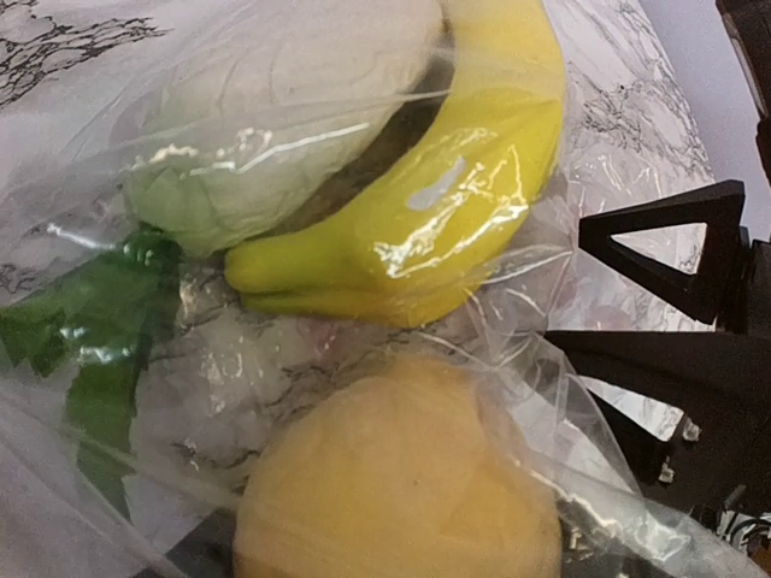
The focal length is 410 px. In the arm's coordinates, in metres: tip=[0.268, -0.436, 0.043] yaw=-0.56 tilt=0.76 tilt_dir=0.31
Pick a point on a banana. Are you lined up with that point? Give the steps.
Banana: at (400, 258)
Going straight down, the gripper lands at: (344, 477)
Error right in the image: about -0.008 m (measured parallel to the ground, though from here the point appears right of the landing spot)
Error up in the image: about 0.059 m
Image right, in the arm's axes = (cos(yaw), sin(yaw)) = (cos(-0.56), sin(-0.56)) = (0.847, -0.531)
Image up, in the arm's axes = (-sin(yaw), cos(yaw)) = (0.531, 0.847)
Move = error right * image right + error up * image up = -0.008 * (0.847, -0.531) + 0.059 * (0.531, 0.847) = (0.025, 0.054) m
Goal = tip + move = (0.268, -0.436) + (0.025, 0.054) = (0.293, -0.382) m
Length of the move = sqrt(0.025^2 + 0.054^2) = 0.060 m
Lined up (within 0.02 m)? 0.060 >= 0.02, so no
